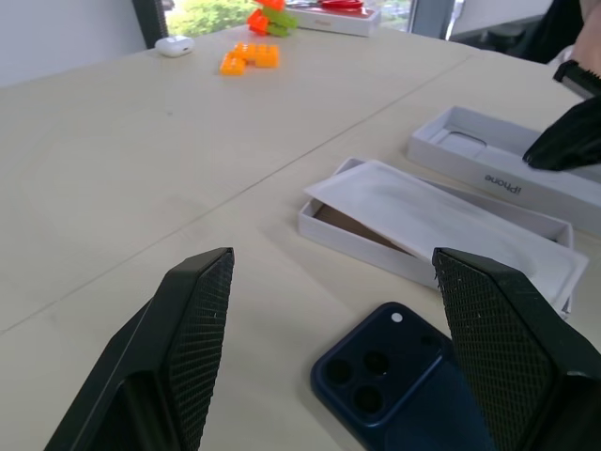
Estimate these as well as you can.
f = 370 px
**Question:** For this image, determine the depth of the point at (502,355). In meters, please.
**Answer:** That's 0.069 m.

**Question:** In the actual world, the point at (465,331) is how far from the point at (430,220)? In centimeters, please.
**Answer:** I get 18.2 cm.

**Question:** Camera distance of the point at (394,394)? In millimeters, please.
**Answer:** Approximately 177 mm.

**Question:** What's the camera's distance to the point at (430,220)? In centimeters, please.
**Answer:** Maybe 25.6 cm.

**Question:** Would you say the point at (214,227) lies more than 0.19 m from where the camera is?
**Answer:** Yep.

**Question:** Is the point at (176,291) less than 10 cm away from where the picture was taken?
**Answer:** Yep.

